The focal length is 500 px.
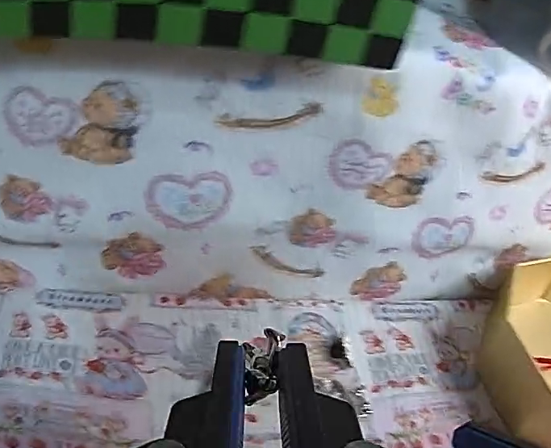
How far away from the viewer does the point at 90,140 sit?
0.18 metres

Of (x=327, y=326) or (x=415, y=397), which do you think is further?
(x=327, y=326)

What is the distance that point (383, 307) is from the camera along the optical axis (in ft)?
0.88

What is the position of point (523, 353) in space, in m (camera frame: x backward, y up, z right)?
(-0.214, -0.063, 0.122)

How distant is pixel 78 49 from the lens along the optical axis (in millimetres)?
154

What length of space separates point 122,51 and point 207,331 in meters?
0.14

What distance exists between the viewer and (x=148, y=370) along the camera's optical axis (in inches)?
8.20

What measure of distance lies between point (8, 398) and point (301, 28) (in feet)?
0.60

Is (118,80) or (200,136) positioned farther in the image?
(200,136)

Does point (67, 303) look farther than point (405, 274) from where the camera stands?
No

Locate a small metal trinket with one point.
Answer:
[258, 372]

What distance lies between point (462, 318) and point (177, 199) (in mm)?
180

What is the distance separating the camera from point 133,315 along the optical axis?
22.8 centimetres

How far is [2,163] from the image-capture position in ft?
0.58

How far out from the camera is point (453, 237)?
0.25 m

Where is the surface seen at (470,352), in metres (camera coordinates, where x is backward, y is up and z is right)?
(-0.259, -0.072, 0.111)

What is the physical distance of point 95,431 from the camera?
0.18m

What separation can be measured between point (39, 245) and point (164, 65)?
0.10 metres
